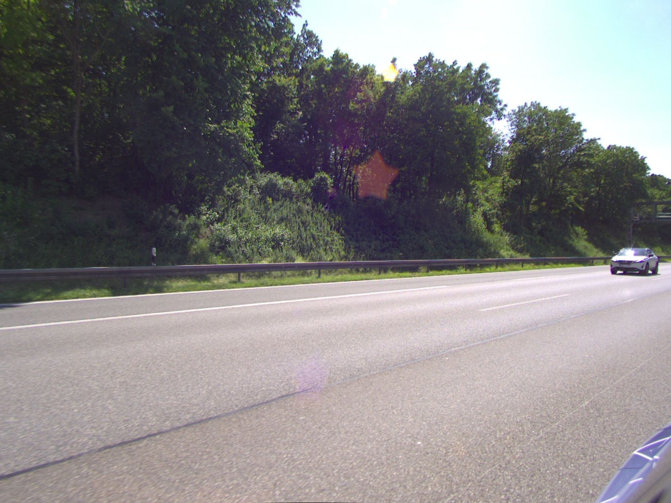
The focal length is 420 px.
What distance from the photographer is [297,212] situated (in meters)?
24.8

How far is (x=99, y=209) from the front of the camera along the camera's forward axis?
17904mm

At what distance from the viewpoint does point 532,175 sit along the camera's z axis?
152 ft

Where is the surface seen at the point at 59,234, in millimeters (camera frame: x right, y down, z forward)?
(-10294, -597, 14975)

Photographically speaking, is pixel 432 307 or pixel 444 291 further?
pixel 444 291

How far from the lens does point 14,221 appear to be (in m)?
14.7

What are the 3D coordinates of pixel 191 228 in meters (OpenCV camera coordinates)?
(-6.73, -1.04, 19.13)

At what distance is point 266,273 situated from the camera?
19.0m

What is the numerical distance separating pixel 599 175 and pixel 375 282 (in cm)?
6313

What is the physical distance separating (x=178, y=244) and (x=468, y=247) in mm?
23265

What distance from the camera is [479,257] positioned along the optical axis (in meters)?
26.7

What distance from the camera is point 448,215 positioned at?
120 ft

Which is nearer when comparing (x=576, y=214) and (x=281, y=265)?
(x=281, y=265)

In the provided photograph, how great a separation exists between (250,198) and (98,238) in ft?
31.5

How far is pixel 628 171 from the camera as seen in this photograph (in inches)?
2525

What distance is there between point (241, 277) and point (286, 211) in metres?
9.45

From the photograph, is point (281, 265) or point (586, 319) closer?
point (586, 319)

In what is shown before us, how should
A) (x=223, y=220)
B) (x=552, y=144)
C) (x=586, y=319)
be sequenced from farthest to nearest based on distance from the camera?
(x=552, y=144), (x=223, y=220), (x=586, y=319)

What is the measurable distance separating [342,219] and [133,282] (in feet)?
47.2

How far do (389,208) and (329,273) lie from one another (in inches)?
361

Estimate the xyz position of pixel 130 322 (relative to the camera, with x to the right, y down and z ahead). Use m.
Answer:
(-3.95, 1.31, 7.80)

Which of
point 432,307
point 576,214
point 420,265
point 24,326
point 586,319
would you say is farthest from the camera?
point 576,214

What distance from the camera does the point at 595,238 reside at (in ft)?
202
